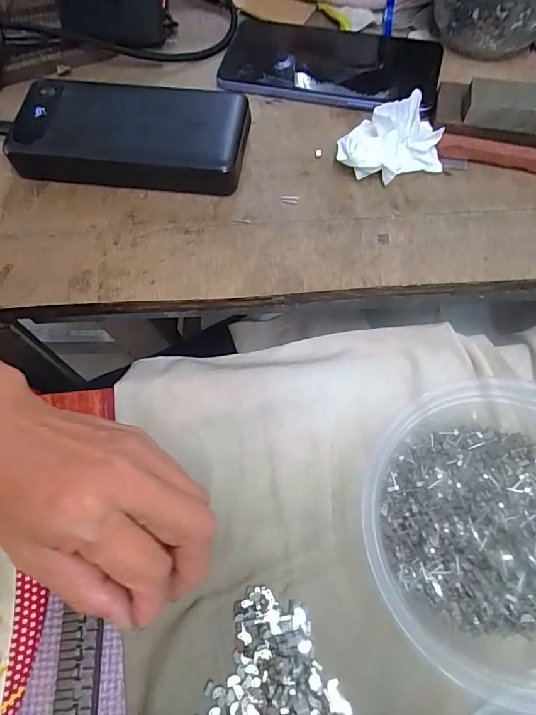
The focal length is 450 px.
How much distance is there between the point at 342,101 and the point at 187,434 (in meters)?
0.265

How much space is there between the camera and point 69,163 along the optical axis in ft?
0.970

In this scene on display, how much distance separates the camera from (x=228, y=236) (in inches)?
11.52

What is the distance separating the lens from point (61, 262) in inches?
11.35

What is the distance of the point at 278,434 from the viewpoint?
0.268 m

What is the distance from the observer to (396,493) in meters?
0.240

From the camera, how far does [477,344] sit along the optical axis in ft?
0.938

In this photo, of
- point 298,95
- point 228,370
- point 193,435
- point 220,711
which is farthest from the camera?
point 298,95

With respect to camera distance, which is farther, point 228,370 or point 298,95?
point 298,95

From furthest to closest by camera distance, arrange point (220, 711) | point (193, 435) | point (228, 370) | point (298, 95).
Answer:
point (298, 95) > point (228, 370) > point (193, 435) > point (220, 711)

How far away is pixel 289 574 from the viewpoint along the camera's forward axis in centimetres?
23.7

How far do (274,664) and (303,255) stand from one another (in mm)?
223

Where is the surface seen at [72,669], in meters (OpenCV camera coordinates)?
(-0.094, 0.150, 0.217)

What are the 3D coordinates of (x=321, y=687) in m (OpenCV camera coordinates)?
(0.025, 0.157, 0.215)

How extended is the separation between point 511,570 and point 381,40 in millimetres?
396

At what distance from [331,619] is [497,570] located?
0.281 ft

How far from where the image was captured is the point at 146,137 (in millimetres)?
294

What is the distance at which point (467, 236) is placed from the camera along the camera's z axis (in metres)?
0.290

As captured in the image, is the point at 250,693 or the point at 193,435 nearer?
the point at 250,693

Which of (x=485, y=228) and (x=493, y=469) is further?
(x=485, y=228)

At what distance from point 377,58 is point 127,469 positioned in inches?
15.75

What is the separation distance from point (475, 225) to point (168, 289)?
200 mm

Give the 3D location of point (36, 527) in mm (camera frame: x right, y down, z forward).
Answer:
(-89, 65, 173)
